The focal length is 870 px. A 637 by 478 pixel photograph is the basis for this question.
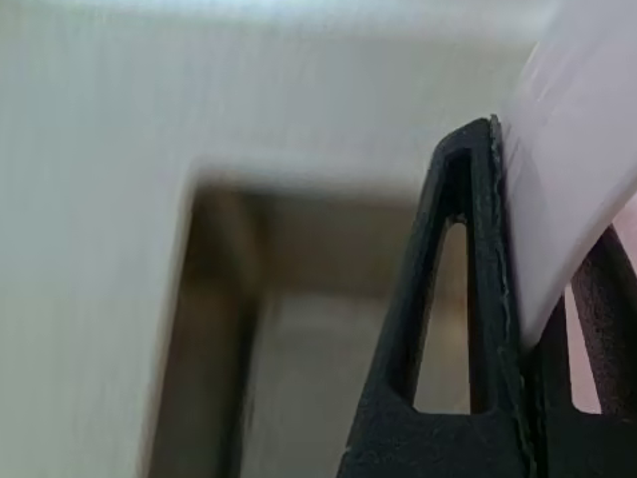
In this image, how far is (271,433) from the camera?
483 millimetres

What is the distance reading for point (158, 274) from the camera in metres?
0.427

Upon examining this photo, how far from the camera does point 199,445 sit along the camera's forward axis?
0.404 metres

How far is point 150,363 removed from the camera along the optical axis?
411 millimetres

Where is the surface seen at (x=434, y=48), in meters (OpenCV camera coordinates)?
(0.065, -0.104, 0.467)

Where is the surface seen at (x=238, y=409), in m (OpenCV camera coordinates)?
(-0.037, 0.082, 0.433)

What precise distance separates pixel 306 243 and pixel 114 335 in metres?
0.115

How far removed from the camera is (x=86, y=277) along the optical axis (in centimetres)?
42.6

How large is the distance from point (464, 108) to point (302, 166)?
92 millimetres

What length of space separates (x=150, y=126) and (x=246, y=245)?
7.8cm

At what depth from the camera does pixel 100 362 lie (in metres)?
0.412

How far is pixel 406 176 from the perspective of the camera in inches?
17.57

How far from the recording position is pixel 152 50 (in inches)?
18.47

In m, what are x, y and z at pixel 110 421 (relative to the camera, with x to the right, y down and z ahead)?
(-0.090, 0.080, 0.403)

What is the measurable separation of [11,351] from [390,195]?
194mm

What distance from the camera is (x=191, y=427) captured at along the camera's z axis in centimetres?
40.1

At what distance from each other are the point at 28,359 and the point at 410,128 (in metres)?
0.215

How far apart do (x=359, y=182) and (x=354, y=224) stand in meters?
0.038
